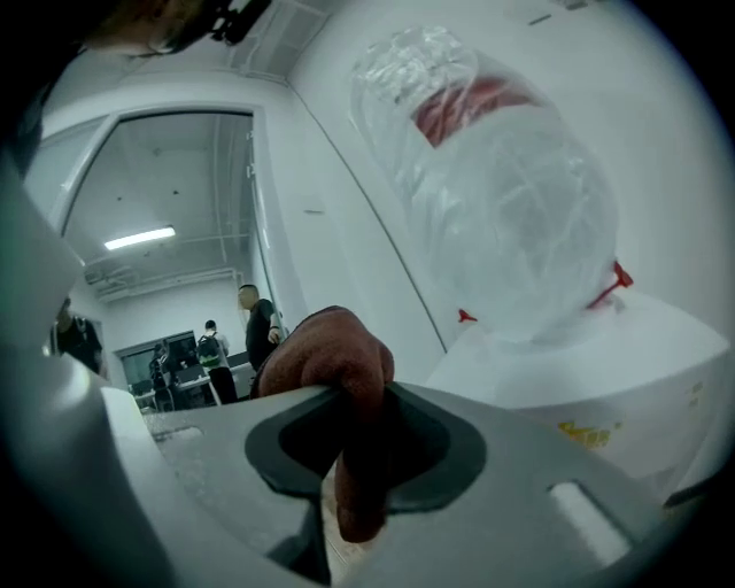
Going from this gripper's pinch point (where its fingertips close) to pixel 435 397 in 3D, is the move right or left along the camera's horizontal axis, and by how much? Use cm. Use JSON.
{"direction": "right", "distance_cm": 4.1}

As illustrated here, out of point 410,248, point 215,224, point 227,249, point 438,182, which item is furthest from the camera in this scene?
point 227,249

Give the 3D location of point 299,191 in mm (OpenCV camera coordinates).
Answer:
(-294, -446, 645)

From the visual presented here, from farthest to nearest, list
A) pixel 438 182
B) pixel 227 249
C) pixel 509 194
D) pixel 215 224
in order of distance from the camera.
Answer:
pixel 227 249 → pixel 215 224 → pixel 438 182 → pixel 509 194

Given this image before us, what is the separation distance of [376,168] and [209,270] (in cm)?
480.9

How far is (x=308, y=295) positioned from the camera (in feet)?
1.863

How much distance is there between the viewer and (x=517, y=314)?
0.134 m

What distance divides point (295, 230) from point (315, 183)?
287mm

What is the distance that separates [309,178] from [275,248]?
404 mm

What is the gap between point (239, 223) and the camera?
276.8 cm

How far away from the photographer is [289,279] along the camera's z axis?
0.550 meters

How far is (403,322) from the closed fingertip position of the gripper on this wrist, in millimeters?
430

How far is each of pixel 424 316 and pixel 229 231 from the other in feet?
13.134

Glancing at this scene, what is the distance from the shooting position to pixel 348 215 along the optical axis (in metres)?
0.601

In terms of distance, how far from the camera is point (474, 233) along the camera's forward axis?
0.126 m

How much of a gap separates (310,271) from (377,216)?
0.294 m

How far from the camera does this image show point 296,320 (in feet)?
1.726

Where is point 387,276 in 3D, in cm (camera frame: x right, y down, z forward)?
(5.9, -6.1, 52.8)

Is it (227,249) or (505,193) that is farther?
(227,249)

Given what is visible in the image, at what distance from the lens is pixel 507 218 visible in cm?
10.2

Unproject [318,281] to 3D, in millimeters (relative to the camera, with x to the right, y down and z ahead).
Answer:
(-176, -50, 600)

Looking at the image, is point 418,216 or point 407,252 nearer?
point 418,216

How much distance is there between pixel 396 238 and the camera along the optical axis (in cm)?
47.0

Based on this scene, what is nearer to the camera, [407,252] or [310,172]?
[407,252]

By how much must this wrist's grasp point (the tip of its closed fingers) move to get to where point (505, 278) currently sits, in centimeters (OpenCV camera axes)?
(12.2, -6.8, 1.7)

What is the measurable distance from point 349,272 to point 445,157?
56.6 centimetres

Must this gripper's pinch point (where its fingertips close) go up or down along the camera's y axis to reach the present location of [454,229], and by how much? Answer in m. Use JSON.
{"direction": "up", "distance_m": 0.113}
